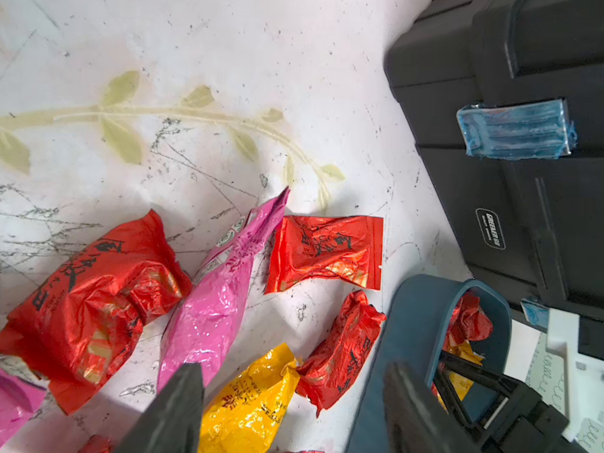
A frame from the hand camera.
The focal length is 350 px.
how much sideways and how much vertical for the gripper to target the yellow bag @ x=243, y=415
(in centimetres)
Translate 3.2 cm to the left and 13.7 cm down.
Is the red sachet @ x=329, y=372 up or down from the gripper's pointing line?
For pointing at the red sachet @ x=329, y=372, the required vertical shift in the gripper frame is down.
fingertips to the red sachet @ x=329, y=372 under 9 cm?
No
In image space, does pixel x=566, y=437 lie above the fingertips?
No.
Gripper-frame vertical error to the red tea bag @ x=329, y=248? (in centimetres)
The gripper's vertical error to the red tea bag @ x=329, y=248, expressed in its own frame, is 7.7 cm down.
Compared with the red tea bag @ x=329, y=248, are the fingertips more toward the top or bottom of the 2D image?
The fingertips are nearer the bottom of the 2D image than the red tea bag @ x=329, y=248.
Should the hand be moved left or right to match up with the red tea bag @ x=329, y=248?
Right, no doubt.
